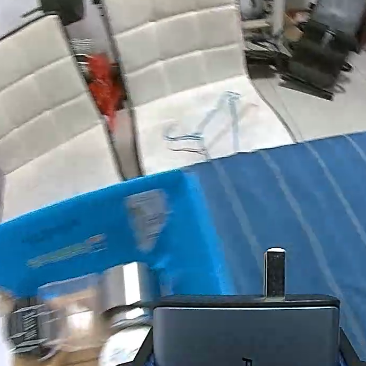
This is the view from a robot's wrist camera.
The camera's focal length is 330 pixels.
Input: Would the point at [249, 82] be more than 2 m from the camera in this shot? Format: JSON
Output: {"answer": false}
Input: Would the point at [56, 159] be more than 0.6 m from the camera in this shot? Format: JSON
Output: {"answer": true}
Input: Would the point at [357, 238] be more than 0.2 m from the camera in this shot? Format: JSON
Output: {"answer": true}
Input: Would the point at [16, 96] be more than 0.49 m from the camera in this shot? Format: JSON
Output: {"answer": true}
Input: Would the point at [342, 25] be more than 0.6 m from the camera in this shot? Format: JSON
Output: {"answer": true}
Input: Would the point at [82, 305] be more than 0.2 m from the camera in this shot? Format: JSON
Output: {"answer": true}
